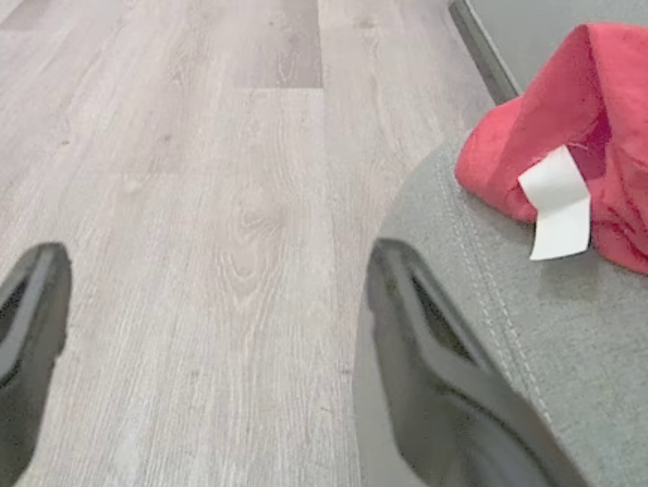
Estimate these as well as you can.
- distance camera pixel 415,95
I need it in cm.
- 134.9 centimeters
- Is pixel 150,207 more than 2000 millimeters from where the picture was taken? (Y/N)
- N
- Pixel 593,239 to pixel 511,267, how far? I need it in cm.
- 4.1 centimeters
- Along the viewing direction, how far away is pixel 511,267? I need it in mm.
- 402 millimeters
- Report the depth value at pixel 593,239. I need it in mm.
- 384 millimeters
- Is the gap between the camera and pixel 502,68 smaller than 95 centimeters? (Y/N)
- N
